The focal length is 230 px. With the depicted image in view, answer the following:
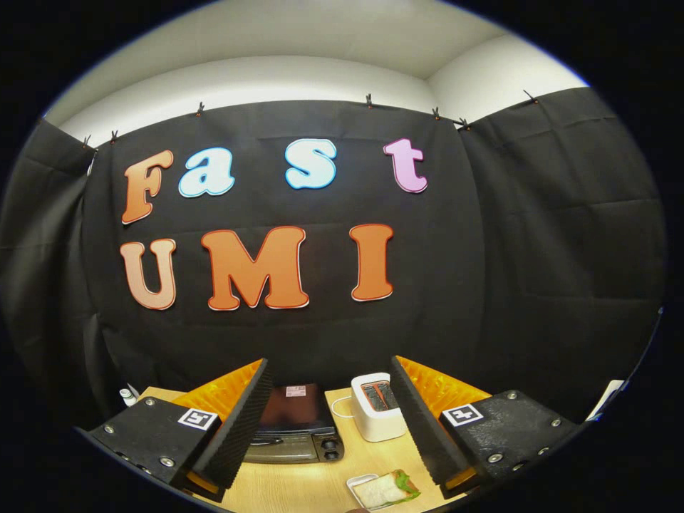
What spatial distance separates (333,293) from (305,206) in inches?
13.92

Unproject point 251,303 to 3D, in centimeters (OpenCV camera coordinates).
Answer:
(-29.9, 18.0, 72.2)

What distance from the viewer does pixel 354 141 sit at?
2.732ft

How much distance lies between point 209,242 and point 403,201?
2.387 ft

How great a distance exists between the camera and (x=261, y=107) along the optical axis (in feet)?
2.514

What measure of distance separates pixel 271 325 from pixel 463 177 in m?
1.091

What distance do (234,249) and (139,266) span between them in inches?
16.75

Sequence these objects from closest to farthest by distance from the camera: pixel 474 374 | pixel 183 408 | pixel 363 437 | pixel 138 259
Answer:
1. pixel 183 408
2. pixel 363 437
3. pixel 138 259
4. pixel 474 374

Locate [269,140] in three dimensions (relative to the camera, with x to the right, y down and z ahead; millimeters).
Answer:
(-269, -516, 766)

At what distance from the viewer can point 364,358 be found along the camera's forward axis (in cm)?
79.3

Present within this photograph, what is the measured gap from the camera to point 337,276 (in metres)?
0.787

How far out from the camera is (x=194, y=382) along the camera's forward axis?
666mm

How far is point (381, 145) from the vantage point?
2.808ft

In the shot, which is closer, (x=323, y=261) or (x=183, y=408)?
(x=183, y=408)

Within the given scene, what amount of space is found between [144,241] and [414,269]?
1.044 m

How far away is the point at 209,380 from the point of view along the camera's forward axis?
678mm

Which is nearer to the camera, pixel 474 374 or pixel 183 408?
pixel 183 408

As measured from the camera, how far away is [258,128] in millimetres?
760

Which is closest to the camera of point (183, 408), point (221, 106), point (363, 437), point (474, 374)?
point (183, 408)

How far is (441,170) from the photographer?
2.995 ft

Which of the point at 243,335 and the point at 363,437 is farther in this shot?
the point at 243,335

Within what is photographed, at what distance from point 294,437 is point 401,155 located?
1098 mm

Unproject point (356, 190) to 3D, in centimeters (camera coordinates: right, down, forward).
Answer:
(5.5, -27.5, 81.8)
